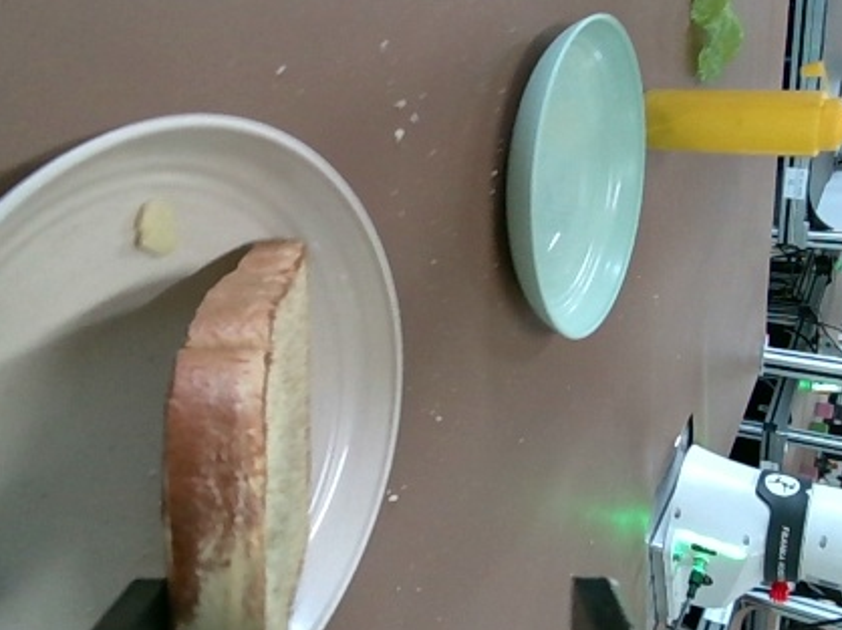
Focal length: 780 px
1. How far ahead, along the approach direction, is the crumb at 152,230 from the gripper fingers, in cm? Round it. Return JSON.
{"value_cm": 7}
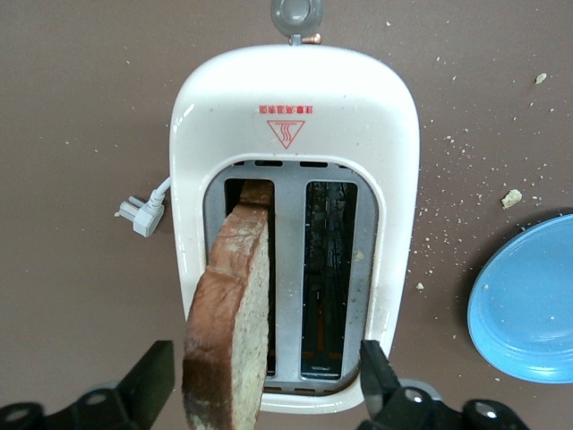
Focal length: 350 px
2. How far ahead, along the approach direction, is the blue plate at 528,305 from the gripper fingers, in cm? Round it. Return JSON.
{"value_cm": 19}
